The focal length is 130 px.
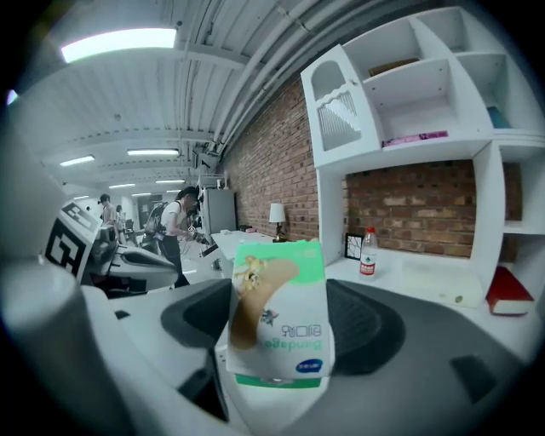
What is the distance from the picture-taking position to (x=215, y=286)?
0.07 m

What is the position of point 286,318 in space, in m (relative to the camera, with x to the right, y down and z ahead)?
(0.006, 0.063, 0.069)

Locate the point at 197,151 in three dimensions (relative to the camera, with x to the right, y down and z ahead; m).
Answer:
(-2.042, -1.735, 2.825)

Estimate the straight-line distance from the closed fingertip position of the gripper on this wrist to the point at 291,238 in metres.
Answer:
1.18

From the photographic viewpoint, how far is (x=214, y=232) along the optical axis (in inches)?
86.84

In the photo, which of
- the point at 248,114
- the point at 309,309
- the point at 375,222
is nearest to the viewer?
the point at 309,309

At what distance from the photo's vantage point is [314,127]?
54.3cm

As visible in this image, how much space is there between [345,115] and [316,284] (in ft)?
2.09

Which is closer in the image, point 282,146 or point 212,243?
point 282,146

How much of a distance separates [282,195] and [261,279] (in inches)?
49.80

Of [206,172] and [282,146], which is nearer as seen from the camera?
[282,146]

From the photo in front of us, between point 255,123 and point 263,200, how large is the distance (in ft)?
3.99

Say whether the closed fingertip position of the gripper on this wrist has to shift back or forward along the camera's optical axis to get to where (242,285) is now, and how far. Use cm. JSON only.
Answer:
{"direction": "back", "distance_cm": 2.0}

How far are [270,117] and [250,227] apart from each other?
5.123ft

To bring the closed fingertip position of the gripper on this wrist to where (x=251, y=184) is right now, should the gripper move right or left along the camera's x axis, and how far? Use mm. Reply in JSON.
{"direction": "left", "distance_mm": 365}

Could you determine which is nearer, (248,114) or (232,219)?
(248,114)

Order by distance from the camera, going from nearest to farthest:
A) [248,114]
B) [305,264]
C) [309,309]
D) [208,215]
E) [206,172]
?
[309,309]
[305,264]
[248,114]
[208,215]
[206,172]

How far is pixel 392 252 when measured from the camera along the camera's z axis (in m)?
0.53

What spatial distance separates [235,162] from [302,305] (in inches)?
107.42

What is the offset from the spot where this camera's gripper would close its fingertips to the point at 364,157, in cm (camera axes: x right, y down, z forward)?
(35.5, -29.1, 32.0)

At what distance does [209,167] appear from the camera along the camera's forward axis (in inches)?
126.46

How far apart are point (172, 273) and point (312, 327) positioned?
0.632ft

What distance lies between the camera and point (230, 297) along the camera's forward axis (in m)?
0.08

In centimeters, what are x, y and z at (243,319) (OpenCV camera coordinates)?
(-2.2, 6.8, 7.1)

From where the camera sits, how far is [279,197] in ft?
4.44

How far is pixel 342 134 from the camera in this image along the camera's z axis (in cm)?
44.7

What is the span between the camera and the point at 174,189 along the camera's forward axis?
4.14 m
